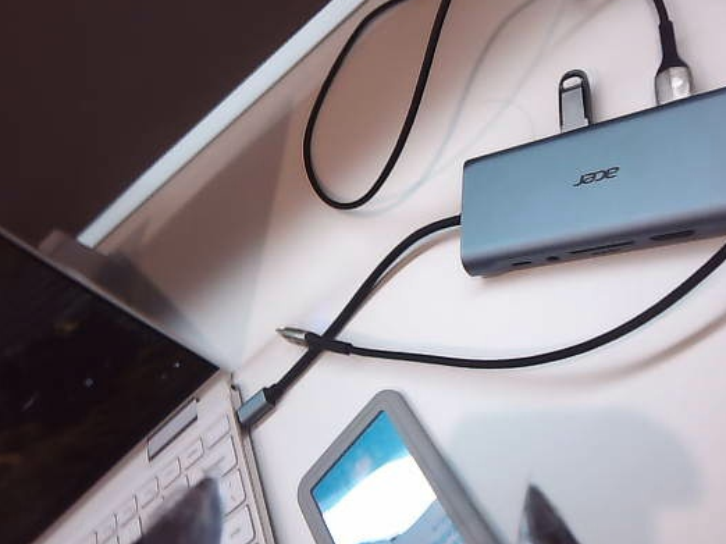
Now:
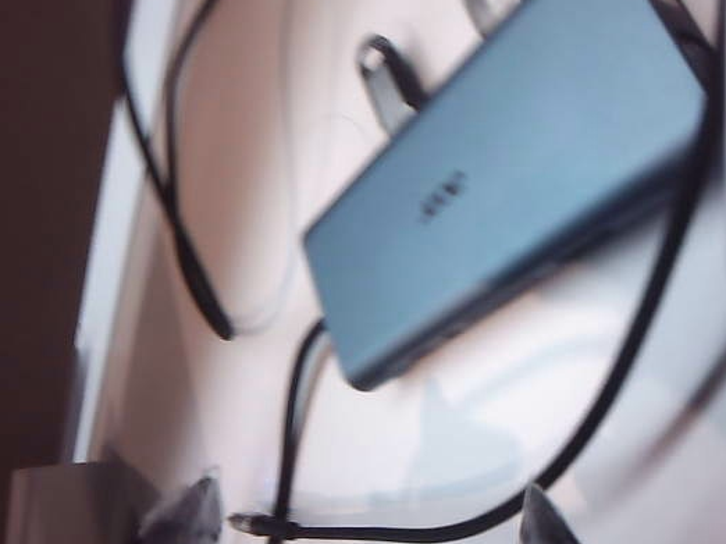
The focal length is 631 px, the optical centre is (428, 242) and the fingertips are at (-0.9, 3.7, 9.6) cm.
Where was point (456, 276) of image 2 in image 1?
[581, 223]
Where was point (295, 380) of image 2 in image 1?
[399, 251]
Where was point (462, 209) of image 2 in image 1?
[607, 187]
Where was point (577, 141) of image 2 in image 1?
[698, 178]
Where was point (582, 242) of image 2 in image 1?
[673, 232]
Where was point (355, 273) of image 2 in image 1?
[502, 197]
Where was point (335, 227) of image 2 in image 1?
[497, 166]
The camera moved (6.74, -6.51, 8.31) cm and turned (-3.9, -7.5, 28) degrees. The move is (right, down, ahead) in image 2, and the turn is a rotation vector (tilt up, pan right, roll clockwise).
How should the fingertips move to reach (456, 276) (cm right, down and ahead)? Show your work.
Match in image 1: (581, 223)
Lens distortion: small
Without the rotation = (581, 223) rotated by (3.9, 7.5, -28) degrees = (631, 86)
Disparity in y = 86 − 276 = -190 px
Pixels from centre = 86 − 242 = -156 px
Depth = (focal length × move down − pixels from centre × move ahead) / disparity = (631 × (-6.51) − (-156) × 8.31) / (-190) = (-4107.81 − (-1296.36)) / (-190) = -2811.45 / (-190) = 14.8 cm
Right of the camera = (x − centre x) × depth / focal length = (456 − 428) × 14.8 / 631 = 0.7 cm
Down from the camera = (y − centre y) × depth / focal length = (276 − 242) × 14.8 / 631 = 0.8 cm
Offset = (right, down, depth) − fingertips = (0.7, 0.8, 14.8) − (-0.9, 3.7, 9.6) = (1.6, -2.9, 5.2) cm
If I closed now, would that point be between the fingertips? no
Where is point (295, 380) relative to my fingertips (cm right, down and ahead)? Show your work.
Match in image 1: (399, 251)
Lens distortion: small
Without the rotation = (399, 251) rotated by (3.9, 7.5, -28) degrees = (476, 202)
Disparity in x = 476 − 295 = 181 px
Pixels from centre = 476 − 428 = 48 px
Depth = (focal length × move right − pixels from centre × move ahead) / disparity = (631 × 6.74 − 48 × 8.31) / 181 = (4252.94 − 398.88) / 181 = 3854.06 / 181 = 21.3 cm
Right of the camera = (x − centre x) × depth / focal length = (295 − 428) × 21.3 / 631 = -4.5 cm
Down from the camera = (y − centre y) × depth / focal length = (380 − 242) × 21.3 / 631 = 4.7 cm
Offset = (right, down, depth) − fingertips = (-4.5, 4.7, 21.3) − (-0.9, 3.7, 9.6) = (-3.6, 1.0, 11.7) cm
If I closed now, would that point be between the fingertips? no
